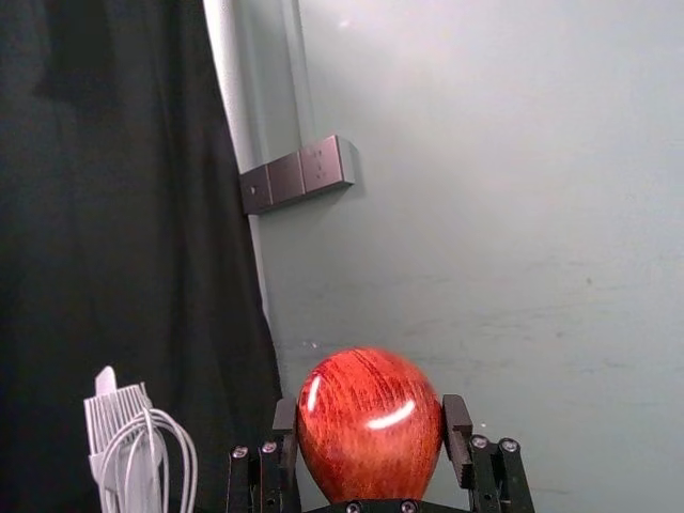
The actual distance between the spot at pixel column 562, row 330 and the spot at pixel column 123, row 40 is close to 0.95 m.
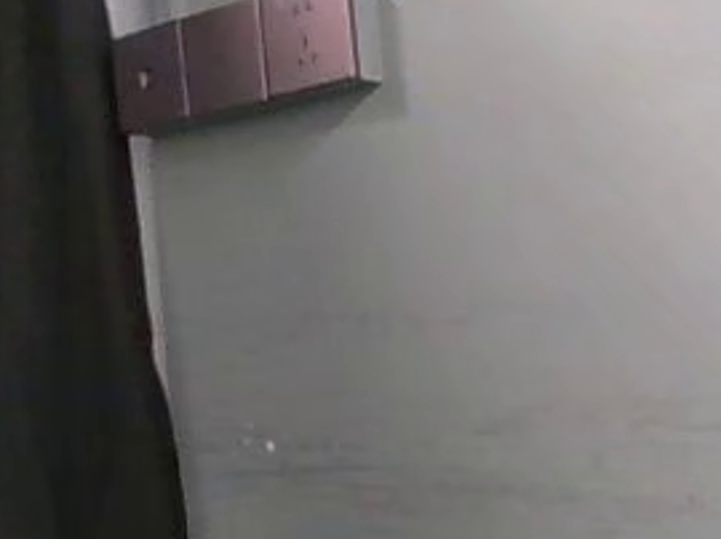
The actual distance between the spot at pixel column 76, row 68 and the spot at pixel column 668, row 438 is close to 0.61 m.
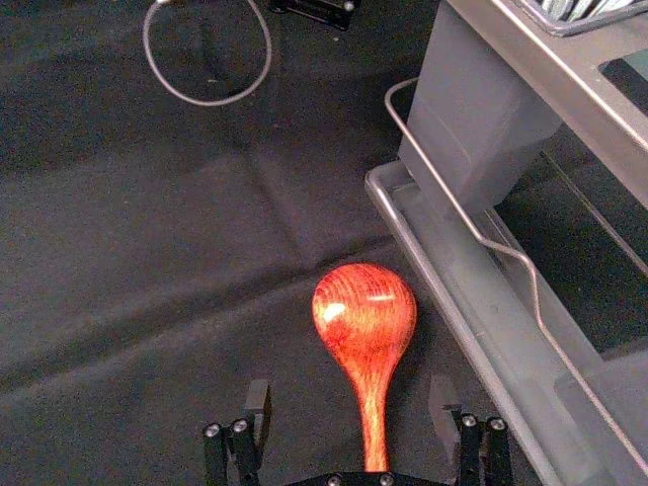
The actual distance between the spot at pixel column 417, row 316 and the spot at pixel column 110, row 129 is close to 0.28 m.
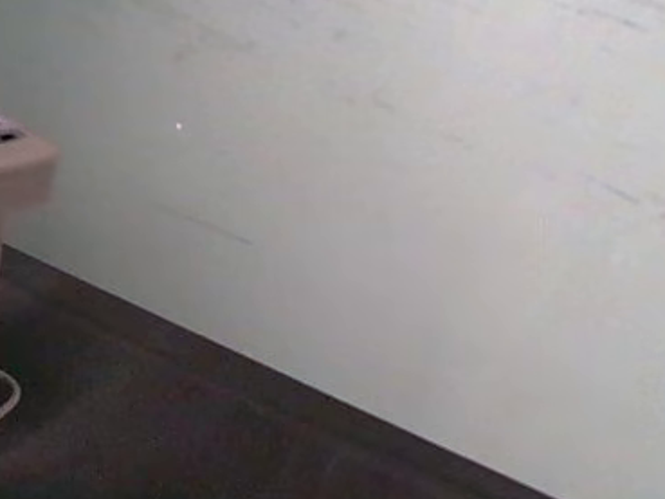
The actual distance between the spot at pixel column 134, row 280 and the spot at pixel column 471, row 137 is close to 0.40 m.
